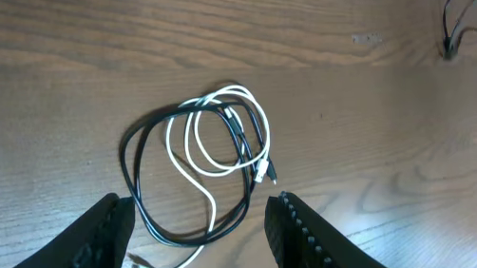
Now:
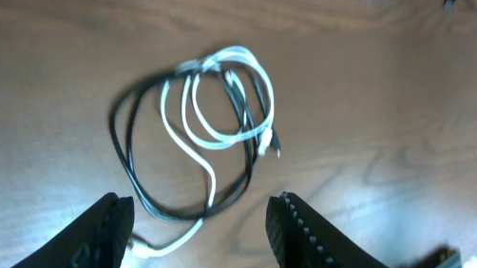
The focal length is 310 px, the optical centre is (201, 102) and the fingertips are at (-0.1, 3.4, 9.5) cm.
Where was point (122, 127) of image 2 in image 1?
[131, 158]
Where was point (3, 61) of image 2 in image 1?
[28, 99]
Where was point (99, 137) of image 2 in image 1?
[110, 167]
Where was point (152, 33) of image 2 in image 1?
[158, 72]
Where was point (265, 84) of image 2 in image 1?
[262, 117]
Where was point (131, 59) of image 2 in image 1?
[140, 96]
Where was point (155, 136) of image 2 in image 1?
[160, 166]
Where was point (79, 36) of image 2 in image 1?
[95, 76]
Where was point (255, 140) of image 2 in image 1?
[252, 169]
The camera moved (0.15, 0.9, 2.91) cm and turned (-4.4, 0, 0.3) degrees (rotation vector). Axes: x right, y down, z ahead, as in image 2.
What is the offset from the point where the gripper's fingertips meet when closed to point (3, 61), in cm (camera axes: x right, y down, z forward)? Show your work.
In image 1: (28, 99)
Lens distortion: small
Corrected for the turn = (28, 99) rotated by (4.4, 0, -0.3) degrees = (27, 76)
Parallax in x = 27 - 3 = 24 px
Pixels from centre = 27 - 201 = -174 px
Depth = (focal length * move right - pixels from centre * move ahead) / parallax = (310 * 0.15 - (-174) * 2.91) / 24 = (46.5 - (-506.34)) / 24 = 552.84 / 24 = 23.0 cm
Right of the camera: about -14.9 cm
Down from the camera: about -3.1 cm
From the fingertips = (right, down, depth) - fingertips = (-14.9, -3.1, 23.0) - (-0.1, 3.4, 9.5) = (-14.8, -6.5, 13.5) cm
Would the fingertips close on that exact spot? no
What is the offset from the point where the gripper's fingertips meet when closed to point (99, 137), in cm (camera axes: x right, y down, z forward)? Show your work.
In image 1: (110, 167)
Lens distortion: small
Corrected for the turn = (110, 167) rotated by (4.4, 0, -0.3) degrees = (111, 143)
Parallax in x = 111 - 99 = 12 px
Pixels from centre = 111 - 201 = -90 px
Depth = (focal length * move right - pixels from centre * move ahead) / parallax = (310 * 0.15 - (-90) * 2.91) / 12 = (46.5 - (-261.9)) / 12 = 308.4 / 12 = 25.7 cm
Right of the camera = (x - centre x) * depth / focal length = (99 - 201) * 25.7 / 310 = -8.5 cm
Down from the camera = (y - centre y) * depth / focal length = (137 - 102) * 25.7 / 310 = 2.9 cm
From the fingertips = (right, down, depth) - fingertips = (-8.5, 2.9, 25.7) - (-0.1, 3.4, 9.5) = (-8.4, -0.5, 16.2) cm
Would the fingertips close on that exact spot? no
